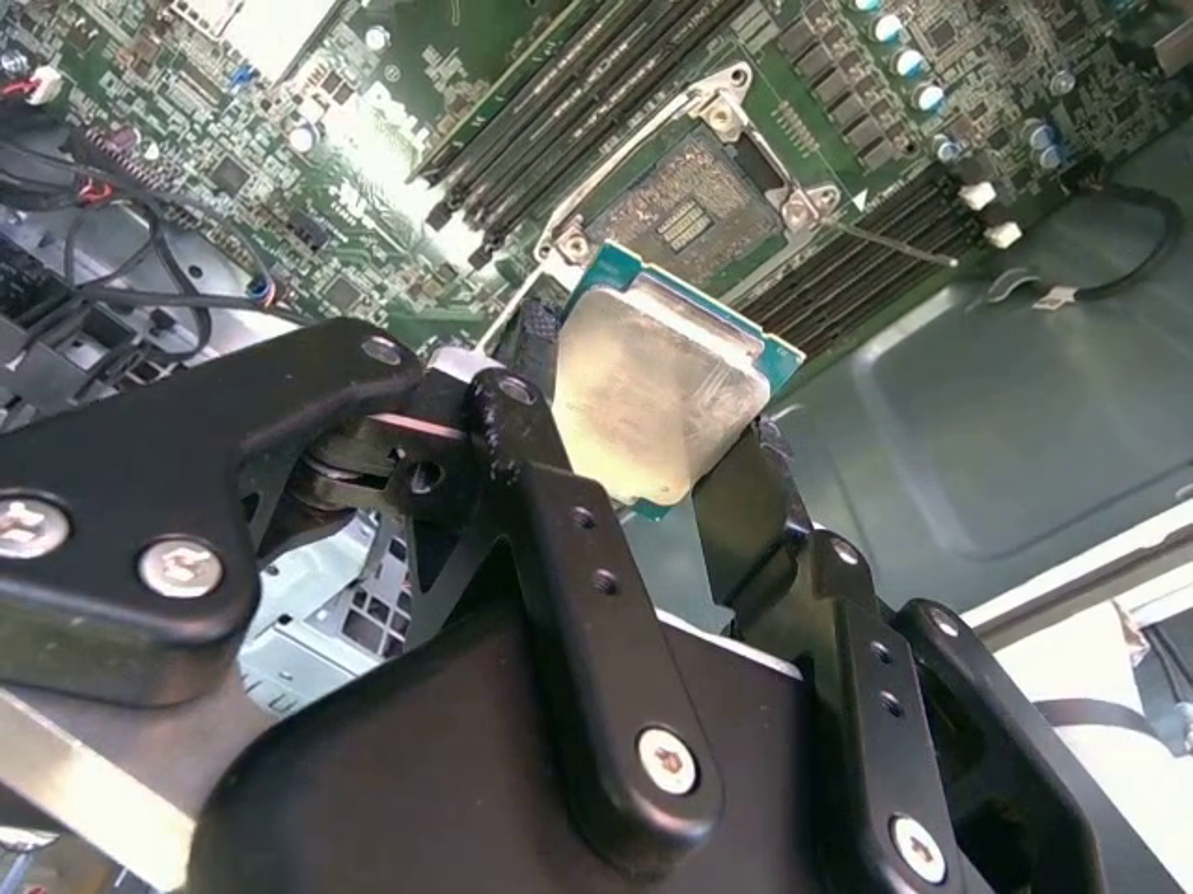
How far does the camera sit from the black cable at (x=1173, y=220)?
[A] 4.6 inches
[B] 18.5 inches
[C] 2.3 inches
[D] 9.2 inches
[D] 9.2 inches
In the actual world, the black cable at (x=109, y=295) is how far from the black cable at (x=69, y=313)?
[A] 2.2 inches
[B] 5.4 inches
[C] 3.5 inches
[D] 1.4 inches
[D] 1.4 inches
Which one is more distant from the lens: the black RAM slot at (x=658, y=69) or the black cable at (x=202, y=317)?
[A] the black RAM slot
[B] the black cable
[B] the black cable
